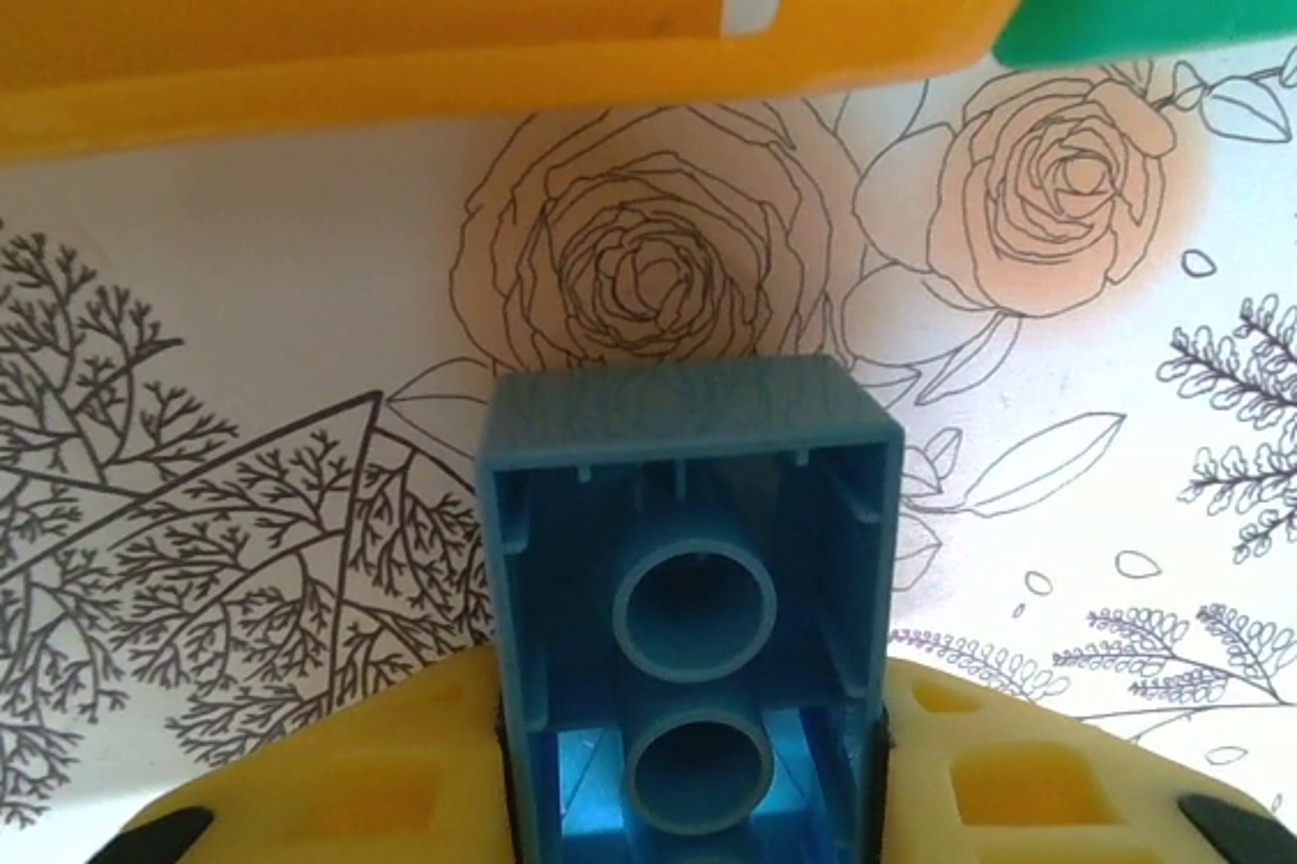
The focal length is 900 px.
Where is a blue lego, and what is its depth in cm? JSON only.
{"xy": [692, 521], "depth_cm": 7.2}
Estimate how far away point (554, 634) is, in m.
0.082
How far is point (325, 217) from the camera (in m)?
0.079
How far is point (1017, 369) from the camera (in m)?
0.097
